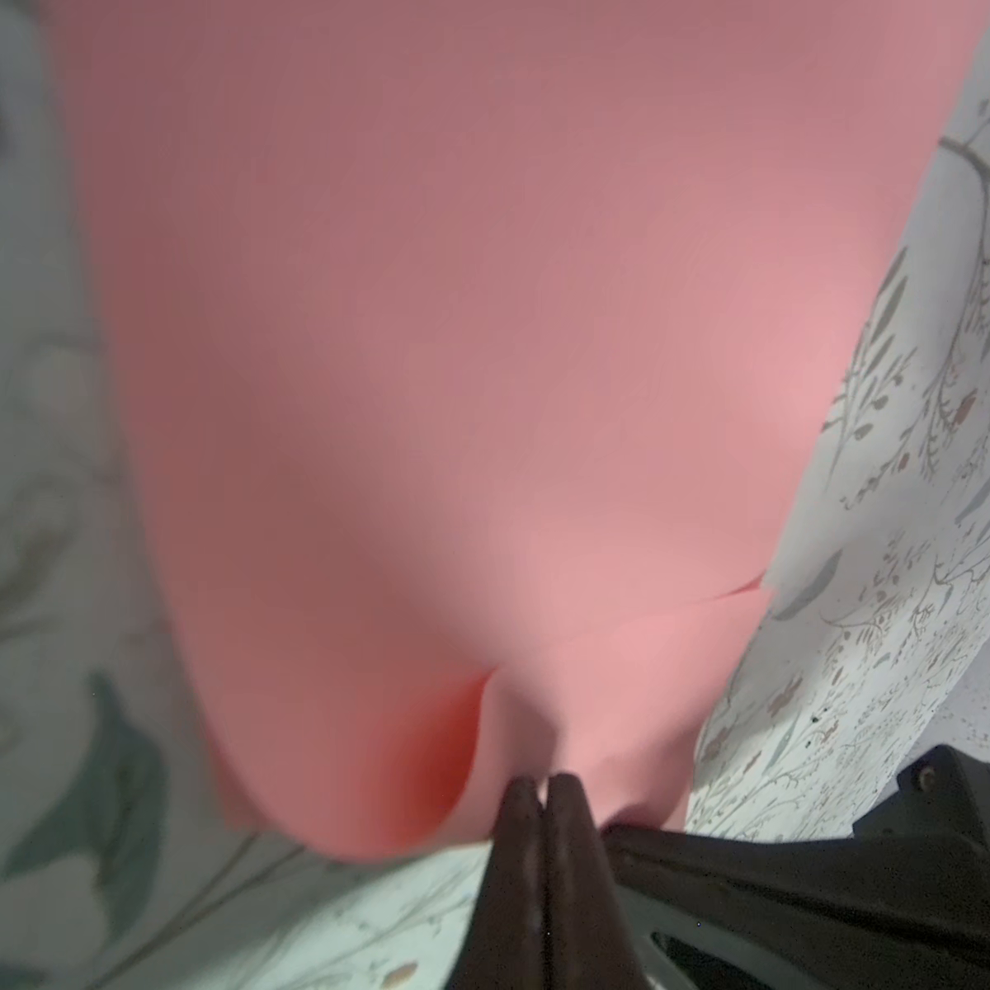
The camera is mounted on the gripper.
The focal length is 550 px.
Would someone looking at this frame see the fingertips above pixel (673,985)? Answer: yep
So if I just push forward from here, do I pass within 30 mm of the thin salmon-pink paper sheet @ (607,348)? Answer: nope
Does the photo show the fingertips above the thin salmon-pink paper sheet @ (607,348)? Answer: nope
